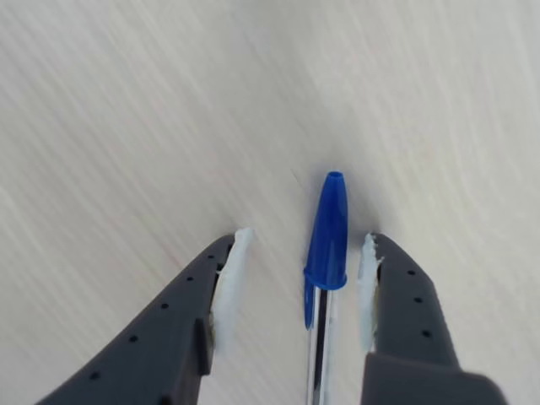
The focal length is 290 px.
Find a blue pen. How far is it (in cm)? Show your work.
Pixel: (317, 291)
Edge pixels: (304, 287), (339, 288)
Apparent size = √((339 - 304)² + (288 - 287)²) = 35 px
Real size ≈ 1.5 cm
Depth = focal length × real size / apparent size = 290 × 1.5 / 35 = 12.4 cm
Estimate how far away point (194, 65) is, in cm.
10.8
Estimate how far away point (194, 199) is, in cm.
12.2
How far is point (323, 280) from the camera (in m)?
0.114
